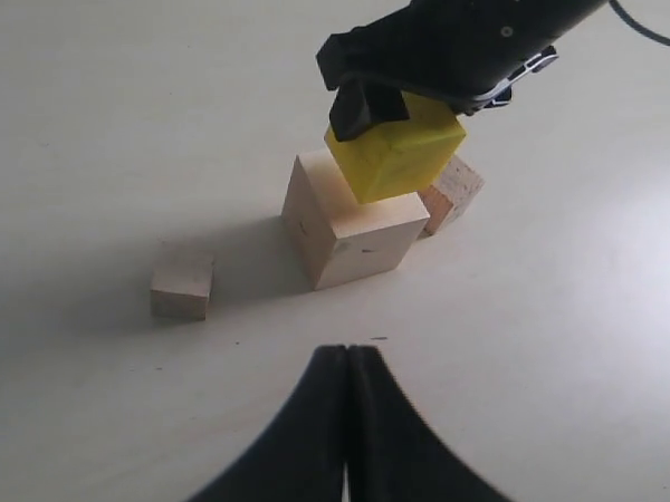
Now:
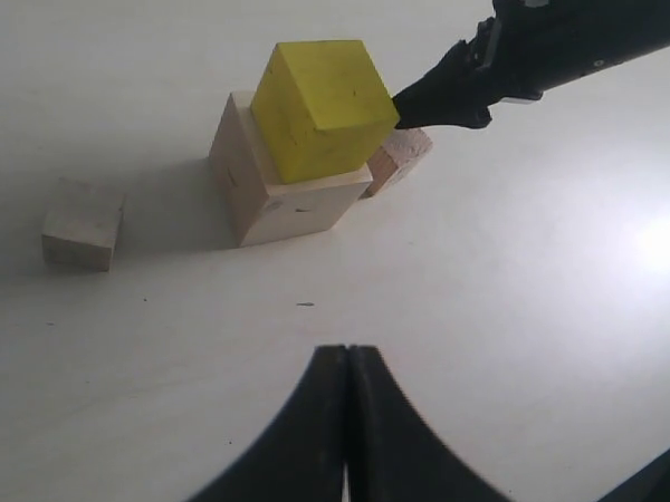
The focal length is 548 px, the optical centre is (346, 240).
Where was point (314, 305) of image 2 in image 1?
[387, 338]
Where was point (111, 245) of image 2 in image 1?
[206, 295]
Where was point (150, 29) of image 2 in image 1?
[223, 112]
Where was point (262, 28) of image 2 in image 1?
[318, 99]
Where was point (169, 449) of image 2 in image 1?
hidden
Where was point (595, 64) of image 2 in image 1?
moved
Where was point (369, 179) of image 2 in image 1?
[426, 216]
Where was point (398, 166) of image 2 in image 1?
[453, 204]
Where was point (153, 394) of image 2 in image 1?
[250, 427]
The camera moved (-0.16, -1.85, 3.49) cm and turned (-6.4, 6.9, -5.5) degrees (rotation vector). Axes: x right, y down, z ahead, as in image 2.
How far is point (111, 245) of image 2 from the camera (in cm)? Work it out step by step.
In image 1: (206, 295)
Lens distortion: small
Corrected for the turn = (206, 295) rotated by (6.4, -6.9, 5.5) degrees = (132, 217)
Parallax in y = 217 - 245 = -28 px
Pixels from centre = 217 - 240 = -23 px
Depth = (focal length * move down - pixels from centre * move ahead) / parallax = (548 * (-1.85) - (-23) * 3.49) / (-28) = (-1013.8 - (-80.27)) / (-28) = -933.53 / (-28) = 33.3 cm
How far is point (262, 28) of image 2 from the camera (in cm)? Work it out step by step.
In image 1: (318, 99)
Lens distortion: small
Corrected for the turn = (318, 99) rotated by (6.4, -6.9, 5.5) degrees = (266, 24)
Parallax in x = 266 - 262 = 4 px, too small to triangulate
Estimated depth ≈ 50.4 cm
